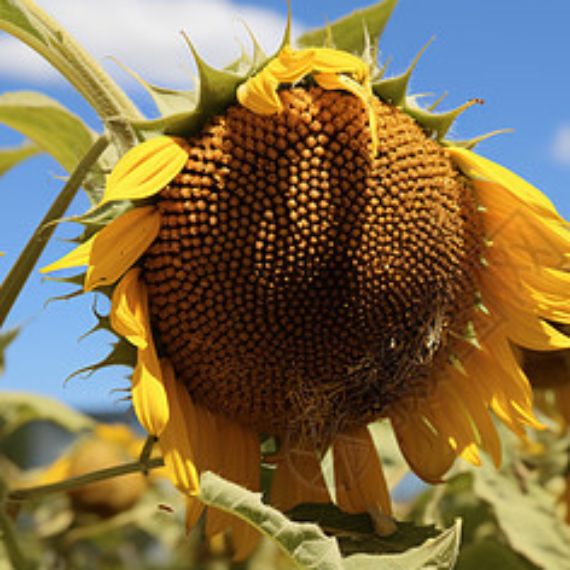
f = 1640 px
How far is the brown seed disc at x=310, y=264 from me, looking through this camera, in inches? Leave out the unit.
29.0

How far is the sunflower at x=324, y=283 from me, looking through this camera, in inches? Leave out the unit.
29.2

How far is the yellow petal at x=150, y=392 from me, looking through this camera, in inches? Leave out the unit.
28.1

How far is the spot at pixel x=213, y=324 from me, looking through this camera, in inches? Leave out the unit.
28.9

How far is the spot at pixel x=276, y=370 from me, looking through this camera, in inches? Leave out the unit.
29.5

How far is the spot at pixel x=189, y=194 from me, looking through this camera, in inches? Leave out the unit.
28.8

